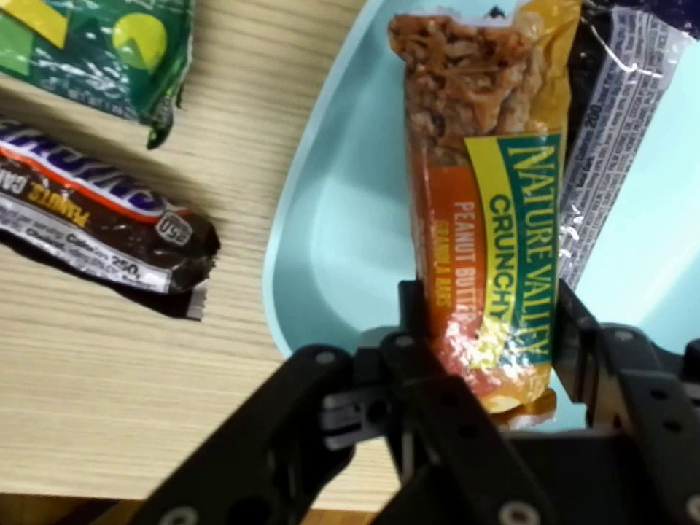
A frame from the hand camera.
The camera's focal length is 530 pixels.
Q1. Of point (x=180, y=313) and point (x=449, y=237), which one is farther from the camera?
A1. point (x=180, y=313)

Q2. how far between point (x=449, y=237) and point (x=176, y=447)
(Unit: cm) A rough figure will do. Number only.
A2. 18

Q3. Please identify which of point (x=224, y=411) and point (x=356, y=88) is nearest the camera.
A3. point (x=356, y=88)

